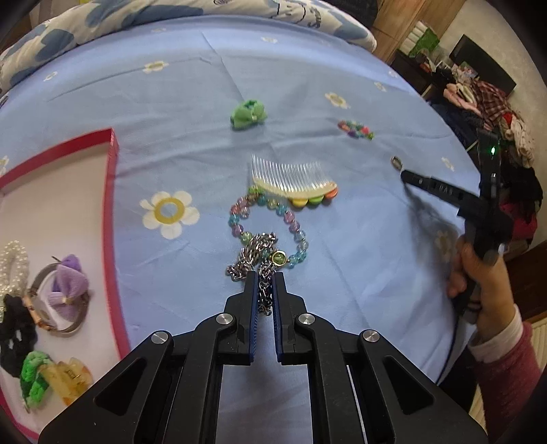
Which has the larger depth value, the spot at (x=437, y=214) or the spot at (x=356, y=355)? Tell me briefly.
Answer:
My answer is the spot at (x=437, y=214).
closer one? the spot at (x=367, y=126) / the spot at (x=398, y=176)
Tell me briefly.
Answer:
The spot at (x=398, y=176) is closest.
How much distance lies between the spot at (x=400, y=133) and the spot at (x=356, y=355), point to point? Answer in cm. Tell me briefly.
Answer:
~43.9 cm
